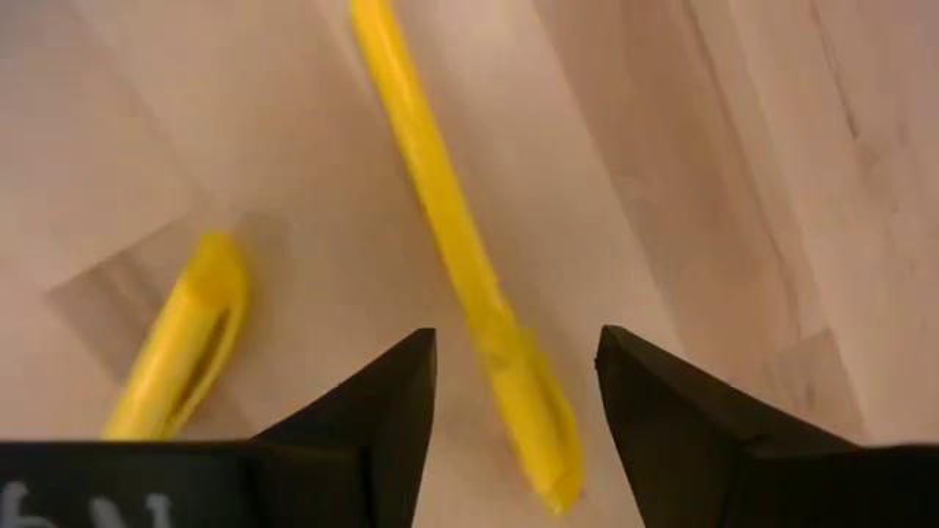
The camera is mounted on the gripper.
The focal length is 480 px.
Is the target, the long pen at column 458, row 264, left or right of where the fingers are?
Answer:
left
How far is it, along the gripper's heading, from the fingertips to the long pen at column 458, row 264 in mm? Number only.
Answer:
11
